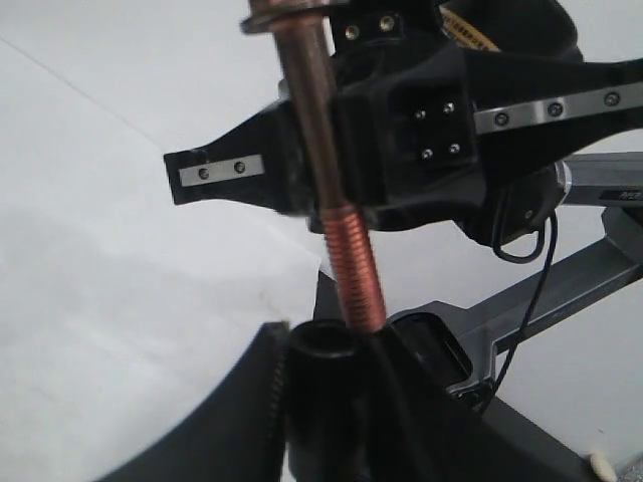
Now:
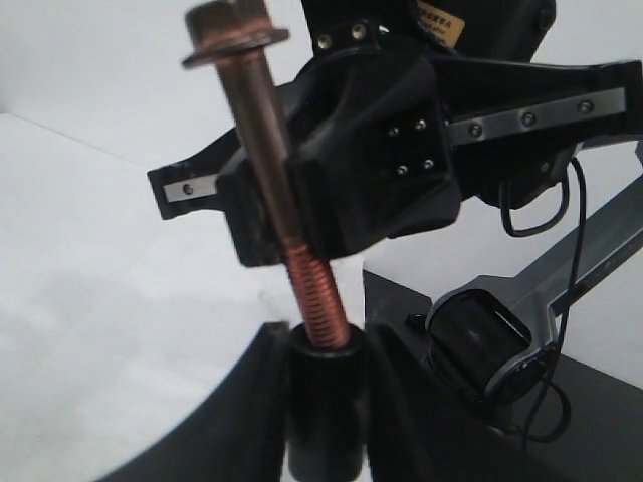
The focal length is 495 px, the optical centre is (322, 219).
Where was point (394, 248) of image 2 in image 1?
hidden
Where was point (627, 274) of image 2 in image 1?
[567, 328]
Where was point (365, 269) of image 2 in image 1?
[321, 271]
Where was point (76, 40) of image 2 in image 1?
out of view
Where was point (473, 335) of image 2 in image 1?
[418, 357]
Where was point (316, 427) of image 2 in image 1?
moved
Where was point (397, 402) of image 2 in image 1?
on the gripper
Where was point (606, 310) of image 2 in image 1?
[540, 358]
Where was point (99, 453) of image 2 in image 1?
[24, 400]
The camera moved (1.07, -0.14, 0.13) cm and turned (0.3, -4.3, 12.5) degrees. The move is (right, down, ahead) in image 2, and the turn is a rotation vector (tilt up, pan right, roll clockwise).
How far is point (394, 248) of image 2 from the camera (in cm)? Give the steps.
Match in image 1: hidden, so can't triangulate
Estimated depth ≈ 71.7 cm
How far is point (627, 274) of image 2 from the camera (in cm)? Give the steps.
Match in image 1: (567, 328)
Lens distortion: small
Without the rotation = (567, 328) rotated by (-0.3, 4.3, -12.5) degrees = (634, 273)
Parallax in x = 634 - 627 = 7 px, too small to triangulate
Estimated depth ≈ 67.7 cm
